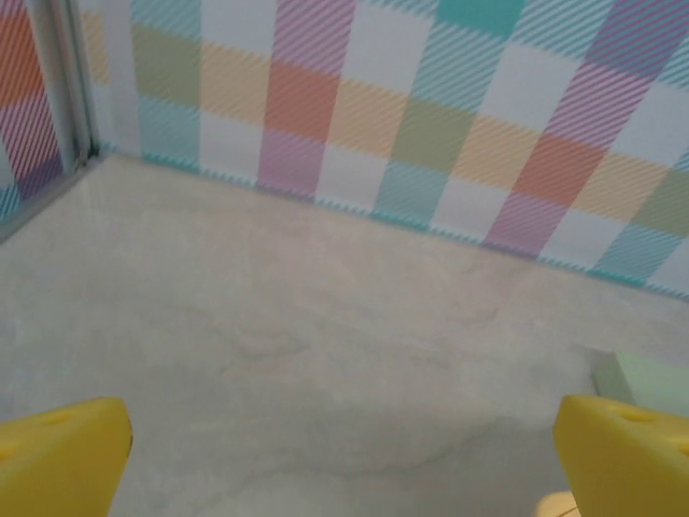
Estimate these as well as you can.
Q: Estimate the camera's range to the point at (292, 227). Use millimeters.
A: Around 545 mm.
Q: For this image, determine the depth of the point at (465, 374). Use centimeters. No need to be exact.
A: Close to 43 cm.
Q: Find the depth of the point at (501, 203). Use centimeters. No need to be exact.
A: About 59 cm from the camera.
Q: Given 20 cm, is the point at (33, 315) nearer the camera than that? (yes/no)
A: No
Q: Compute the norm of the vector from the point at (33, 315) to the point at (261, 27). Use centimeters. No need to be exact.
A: Approximately 39 cm.
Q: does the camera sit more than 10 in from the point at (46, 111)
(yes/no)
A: Yes
